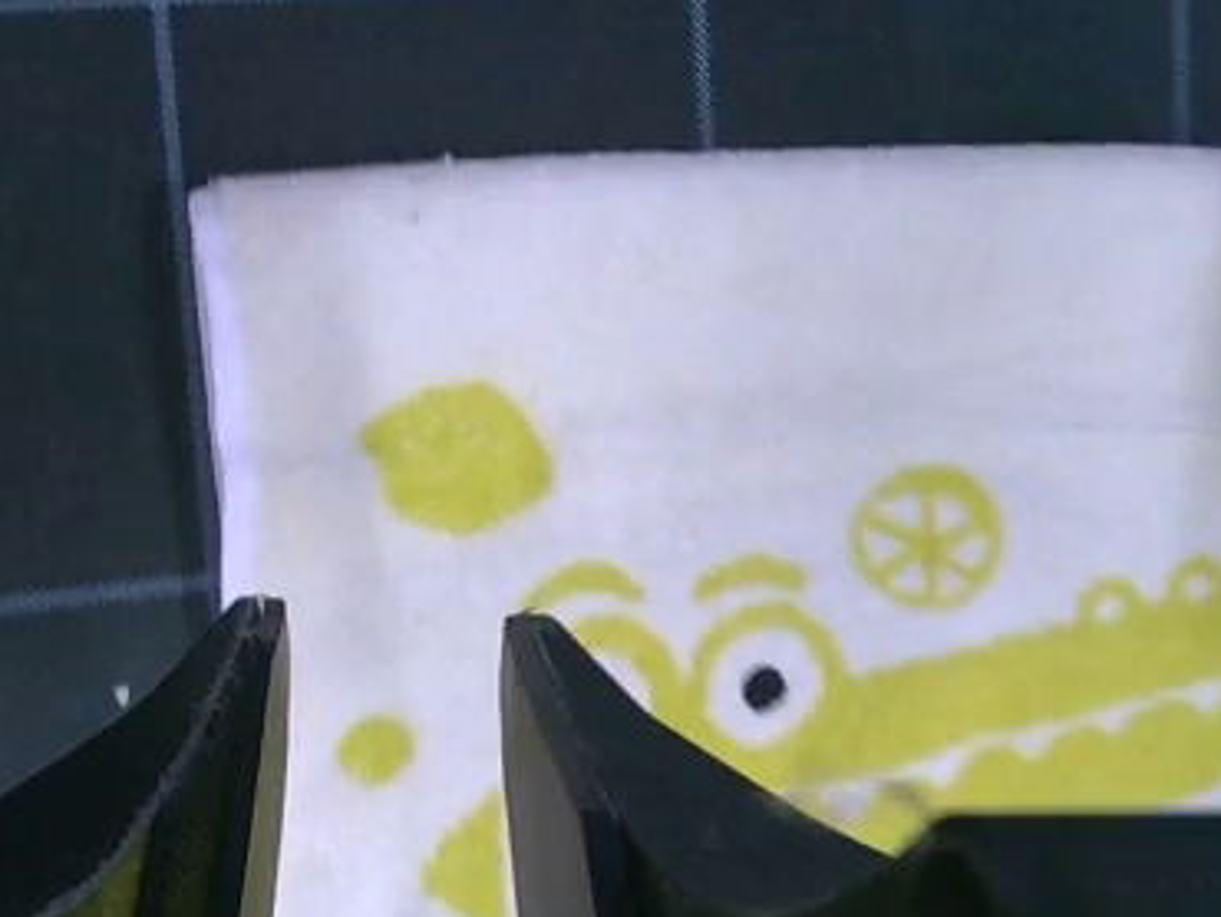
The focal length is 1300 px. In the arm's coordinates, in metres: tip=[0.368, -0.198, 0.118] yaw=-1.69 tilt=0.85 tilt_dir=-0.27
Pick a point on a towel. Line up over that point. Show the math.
Towel: pixel (952, 476)
Where the gripper would land: (309, 562)
Error right in the image ≈ 0.132 m
Error up in the image ≈ 0.016 m
Image right, in the arm's axes = (cos(yaw), sin(yaw)) = (cos(-1.69), sin(-1.69)) = (-0.119, -0.993)
Image up, in the arm's axes = (-sin(yaw), cos(yaw)) = (0.993, -0.119)
Move = error right × image right + error up × image up = 0.132 × (-0.119, -0.993) + 0.016 × (0.993, -0.119) = (0.000, -0.133) m
Target = tip + move = (0.368, -0.198) + (0.000, -0.133) = (0.368, -0.331) m
Distance to move = √(0.000² + (-0.133)²) = 0.133 m
Lined up already (within 0.02 m)? 0.133 ≥ 0.02, so no
